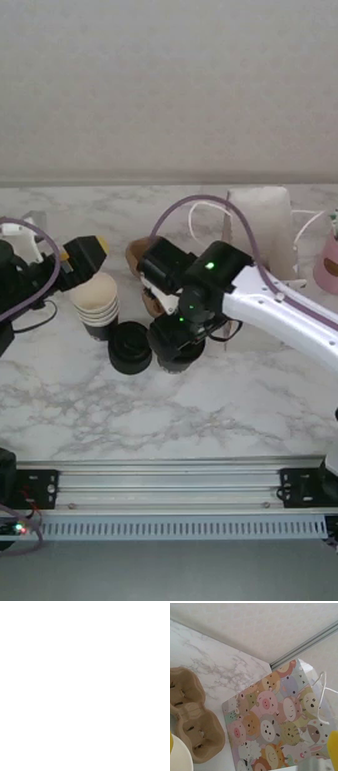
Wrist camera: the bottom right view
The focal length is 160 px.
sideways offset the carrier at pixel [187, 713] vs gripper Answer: 5.2 inches to the left
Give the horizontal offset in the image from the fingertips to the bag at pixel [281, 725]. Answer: 2.7 inches to the right
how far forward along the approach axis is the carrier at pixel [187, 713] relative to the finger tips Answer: 7.3 inches
